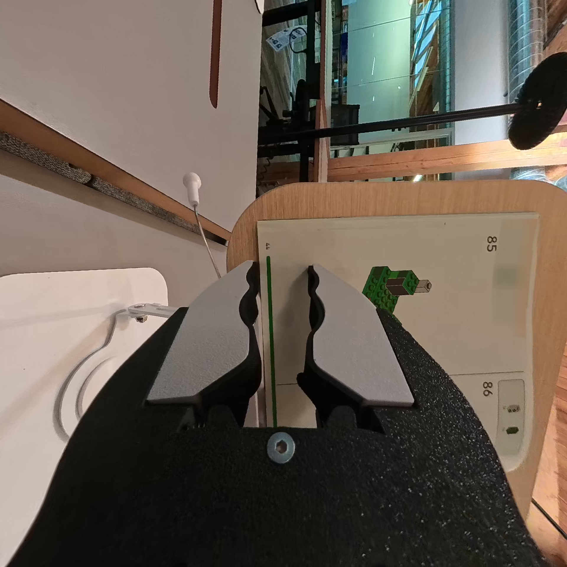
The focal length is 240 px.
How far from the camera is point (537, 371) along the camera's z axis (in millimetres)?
167

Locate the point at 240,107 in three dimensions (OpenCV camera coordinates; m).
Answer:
(-0.072, -0.292, 0.396)

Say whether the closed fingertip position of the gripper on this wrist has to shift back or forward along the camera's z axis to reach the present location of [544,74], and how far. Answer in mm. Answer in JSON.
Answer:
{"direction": "forward", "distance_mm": 1061}

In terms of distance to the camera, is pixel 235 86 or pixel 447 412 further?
pixel 235 86

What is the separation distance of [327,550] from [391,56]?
17.625ft

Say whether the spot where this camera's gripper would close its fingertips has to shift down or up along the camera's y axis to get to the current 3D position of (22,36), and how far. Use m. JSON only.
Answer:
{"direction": "up", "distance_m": 0.123}

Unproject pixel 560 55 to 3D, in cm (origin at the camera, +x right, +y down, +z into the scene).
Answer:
(131.1, -108.2, 112.7)

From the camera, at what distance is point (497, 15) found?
309.0 cm

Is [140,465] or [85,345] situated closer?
[140,465]

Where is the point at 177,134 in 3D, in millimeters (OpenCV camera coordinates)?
(-111, -156, 249)

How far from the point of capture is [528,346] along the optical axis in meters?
0.155

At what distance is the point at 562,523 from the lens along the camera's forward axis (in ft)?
8.914

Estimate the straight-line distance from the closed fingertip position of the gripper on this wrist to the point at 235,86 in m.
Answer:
0.389

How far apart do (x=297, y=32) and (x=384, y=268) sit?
10.316 ft

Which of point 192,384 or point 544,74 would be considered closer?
point 192,384

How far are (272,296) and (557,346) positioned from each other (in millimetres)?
203

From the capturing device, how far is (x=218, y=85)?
329 millimetres

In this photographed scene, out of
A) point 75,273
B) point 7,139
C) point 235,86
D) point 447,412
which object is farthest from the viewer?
point 235,86

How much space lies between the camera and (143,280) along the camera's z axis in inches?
10.39

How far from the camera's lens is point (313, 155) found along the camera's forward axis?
1.723m

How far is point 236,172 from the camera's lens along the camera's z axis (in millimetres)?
385

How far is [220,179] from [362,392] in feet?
1.120

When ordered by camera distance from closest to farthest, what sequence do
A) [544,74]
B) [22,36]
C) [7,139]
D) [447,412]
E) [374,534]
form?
1. [374,534]
2. [447,412]
3. [22,36]
4. [7,139]
5. [544,74]

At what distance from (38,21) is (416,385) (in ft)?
0.849

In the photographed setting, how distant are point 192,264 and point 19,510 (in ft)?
0.882

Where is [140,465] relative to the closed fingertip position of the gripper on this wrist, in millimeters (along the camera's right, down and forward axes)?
(-28, 45, -97)

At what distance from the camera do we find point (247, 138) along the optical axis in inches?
16.61
